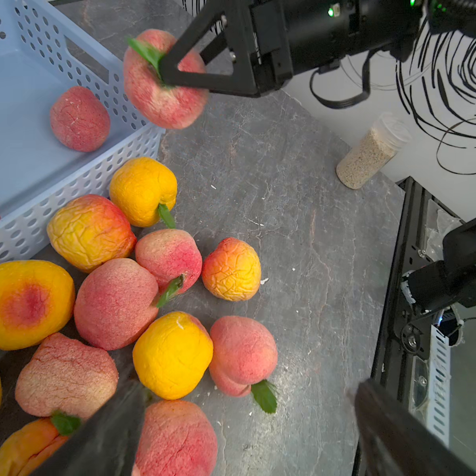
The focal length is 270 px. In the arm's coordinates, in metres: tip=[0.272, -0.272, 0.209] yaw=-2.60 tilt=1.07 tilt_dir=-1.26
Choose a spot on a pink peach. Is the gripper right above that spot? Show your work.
Pink peach: at (177, 439)
Spot straight below the gripper: (177, 405)
Error right in the picture ≈ 0.001 m
Error up in the picture ≈ -0.020 m
Picture right, in the arm's axes = (cos(yaw), sin(yaw)) = (cos(-2.60), sin(-2.60)) = (-0.857, -0.516)
Picture up, in the arm's axes = (-sin(yaw), cos(yaw)) = (0.516, -0.857)
Move = error right * picture right + error up * picture up = 0.001 * (-0.857, -0.516) + (-0.020) * (0.516, -0.857) = (-0.011, 0.017) m
New position = tip + move = (0.272, -0.272) + (-0.011, 0.017) = (0.261, -0.255) m
Distance to move = sqrt((-0.011)^2 + 0.017^2) = 0.02025 m
Lined up (within 0.02 m)? 0.02025 >= 0.02, so no
